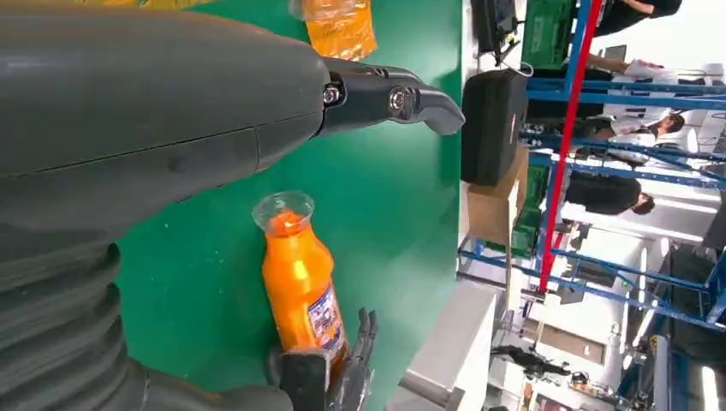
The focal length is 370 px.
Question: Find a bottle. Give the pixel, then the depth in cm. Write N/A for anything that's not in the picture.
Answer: column 299, row 282, 38.1 cm

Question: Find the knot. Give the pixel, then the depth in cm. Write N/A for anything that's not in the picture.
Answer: N/A

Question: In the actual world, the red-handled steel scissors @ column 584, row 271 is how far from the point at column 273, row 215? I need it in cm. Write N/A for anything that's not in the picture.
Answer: N/A

